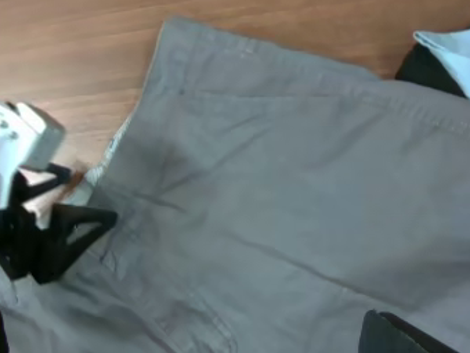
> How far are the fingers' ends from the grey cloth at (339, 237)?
About 316 millimeters.
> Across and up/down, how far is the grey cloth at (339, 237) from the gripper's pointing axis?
131 millimeters to the right / 142 millimeters down.
